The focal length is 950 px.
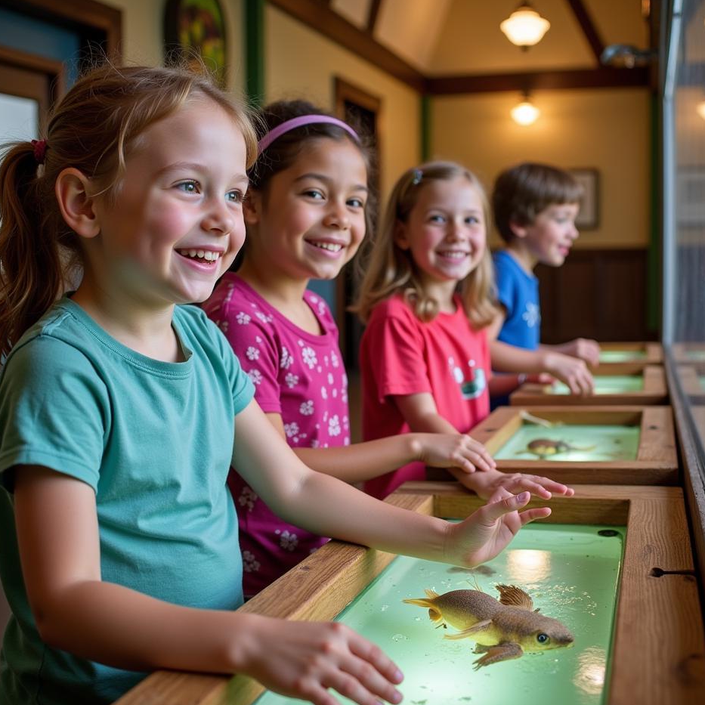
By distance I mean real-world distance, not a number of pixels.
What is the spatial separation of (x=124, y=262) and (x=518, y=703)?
582 mm

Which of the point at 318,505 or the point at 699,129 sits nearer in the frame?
the point at 318,505

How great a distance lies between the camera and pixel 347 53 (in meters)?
9.03

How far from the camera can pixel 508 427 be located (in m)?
1.88

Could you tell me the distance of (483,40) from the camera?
11.1 m

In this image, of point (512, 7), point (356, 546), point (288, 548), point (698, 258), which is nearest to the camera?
point (356, 546)

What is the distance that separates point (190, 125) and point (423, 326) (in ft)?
3.84

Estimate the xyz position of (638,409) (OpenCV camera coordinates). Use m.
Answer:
(0.62, 0.12, 2.05)

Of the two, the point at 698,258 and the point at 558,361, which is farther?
the point at 558,361

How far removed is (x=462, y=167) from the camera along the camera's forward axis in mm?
2324

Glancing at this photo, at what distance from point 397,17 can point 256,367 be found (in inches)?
365

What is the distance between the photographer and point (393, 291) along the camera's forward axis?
2.18 metres

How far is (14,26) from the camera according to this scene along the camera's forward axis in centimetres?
479

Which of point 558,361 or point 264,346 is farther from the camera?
point 558,361

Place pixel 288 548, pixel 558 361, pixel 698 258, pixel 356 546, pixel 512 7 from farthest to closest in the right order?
pixel 512 7 → pixel 558 361 → pixel 698 258 → pixel 288 548 → pixel 356 546

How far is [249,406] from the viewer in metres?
1.22

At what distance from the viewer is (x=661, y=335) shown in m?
5.18

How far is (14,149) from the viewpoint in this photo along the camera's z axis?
1142 mm

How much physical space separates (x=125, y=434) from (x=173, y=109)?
350 millimetres

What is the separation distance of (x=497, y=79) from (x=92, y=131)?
1074cm

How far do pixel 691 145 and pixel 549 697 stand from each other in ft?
5.41

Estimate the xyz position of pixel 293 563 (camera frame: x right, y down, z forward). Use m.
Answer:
(-0.09, 0.33, 1.51)

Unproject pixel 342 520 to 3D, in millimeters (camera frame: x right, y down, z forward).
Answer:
(-12, 199, 1128)
